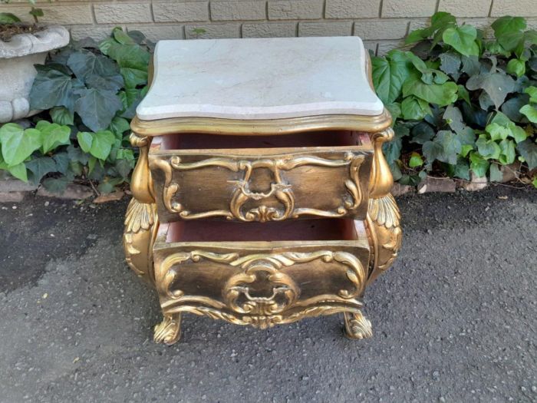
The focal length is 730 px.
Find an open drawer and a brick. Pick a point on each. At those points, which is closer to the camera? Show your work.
Open drawer: at (261, 176), depth ≈ 178.8 cm
Brick: at (123, 13), depth ≈ 272.0 cm
Compare the depths: 178.8 < 272.0
Answer: open drawer
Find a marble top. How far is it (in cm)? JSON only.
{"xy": [258, 78], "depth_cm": 192.6}
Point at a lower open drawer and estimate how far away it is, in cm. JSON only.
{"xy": [261, 269], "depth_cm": 185.4}
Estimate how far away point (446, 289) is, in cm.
238.5
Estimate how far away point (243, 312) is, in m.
1.954
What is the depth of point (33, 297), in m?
2.355
